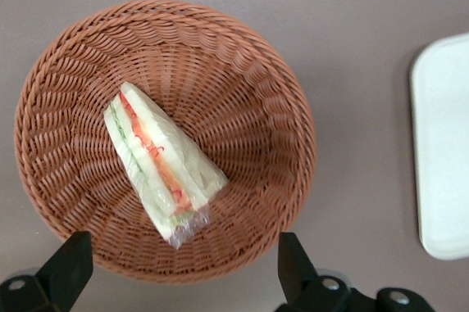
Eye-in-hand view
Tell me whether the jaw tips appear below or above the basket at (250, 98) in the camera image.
Below
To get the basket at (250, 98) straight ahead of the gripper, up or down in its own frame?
Up
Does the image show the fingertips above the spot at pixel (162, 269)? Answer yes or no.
Yes
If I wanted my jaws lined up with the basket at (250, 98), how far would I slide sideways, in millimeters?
Right: 54 mm
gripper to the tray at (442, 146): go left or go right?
Right
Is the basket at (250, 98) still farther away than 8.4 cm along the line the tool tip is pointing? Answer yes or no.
Yes
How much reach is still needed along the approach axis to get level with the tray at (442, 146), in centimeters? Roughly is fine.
Around 20 cm
